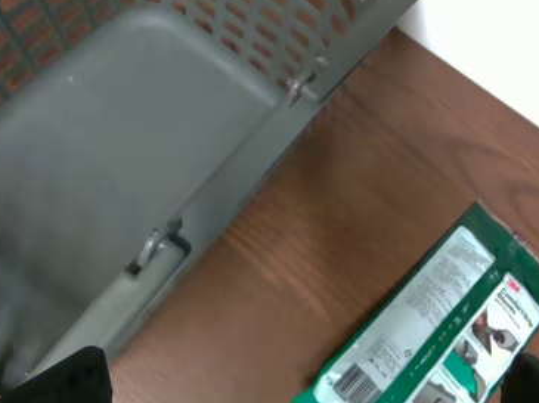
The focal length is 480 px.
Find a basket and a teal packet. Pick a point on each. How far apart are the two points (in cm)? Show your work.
Basket: at (136, 64), depth ≈ 50.3 cm
Teal packet: at (395, 399), depth ≈ 42.7 cm
Difference across the image ≈ 41.3 cm
Depth difference = 50.3 - 42.7 = 7.6 cm
Total distance = √(difference across the image² + depth difference²) = √(41.3² + 7.6²) = 42.0 cm
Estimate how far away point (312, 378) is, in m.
0.450
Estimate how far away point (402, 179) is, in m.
0.535
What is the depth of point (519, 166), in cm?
57.0
